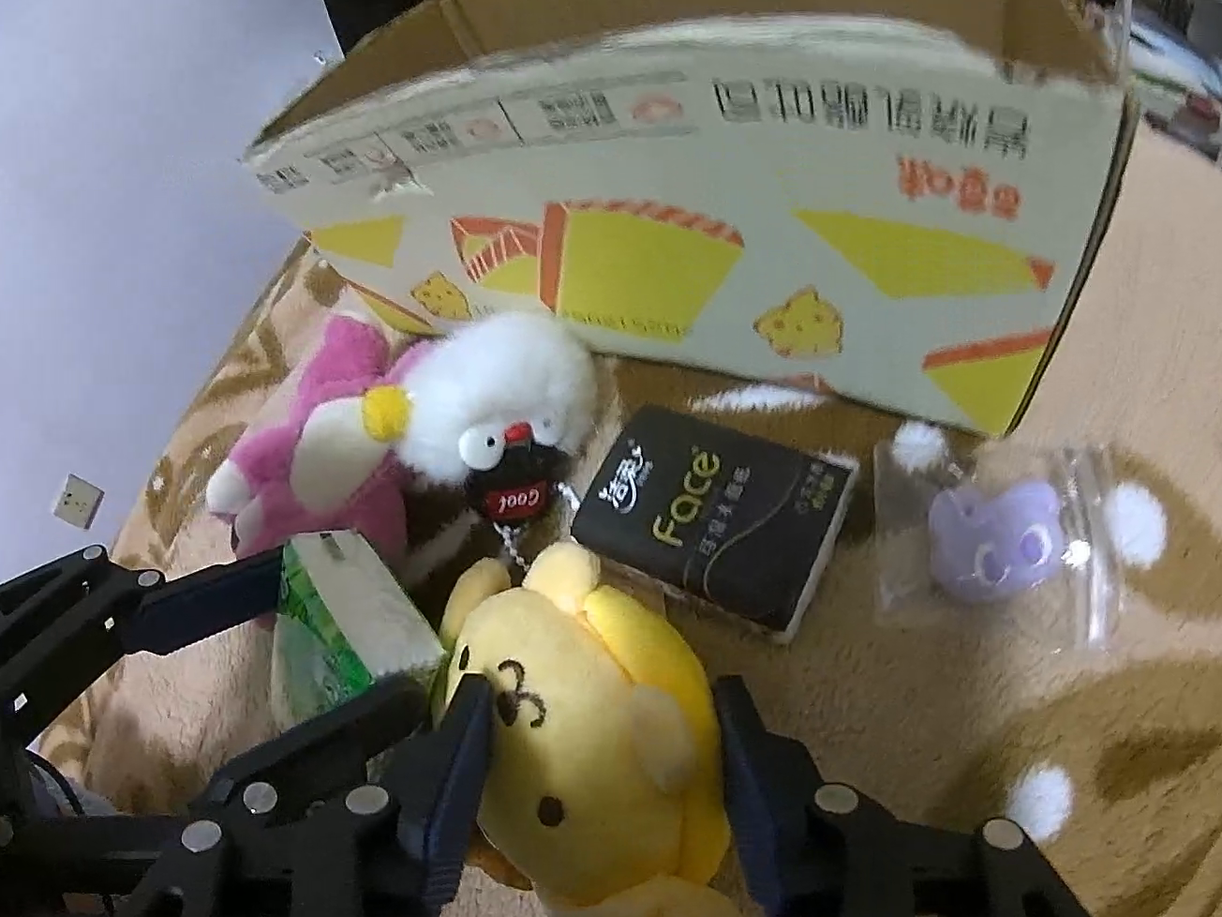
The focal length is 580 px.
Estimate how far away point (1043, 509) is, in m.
0.116
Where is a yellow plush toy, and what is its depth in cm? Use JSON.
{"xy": [601, 805], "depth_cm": 9.9}
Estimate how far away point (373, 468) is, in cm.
17.9
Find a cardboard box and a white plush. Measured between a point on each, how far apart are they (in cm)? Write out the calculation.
Cardboard box: pixel (803, 154), depth ≈ 8.4 cm
White plush: pixel (507, 369), depth ≈ 14.8 cm
Offset in the image plane ≈ 6.7 cm
Depth offset = 14.8 - 8.4 = 6.4 cm
Total distance = sqrt(offset in the image plane^2 + depth offset^2) = sqrt(6.7^2 + 6.4^2) = 9.3 cm
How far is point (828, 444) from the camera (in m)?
0.158
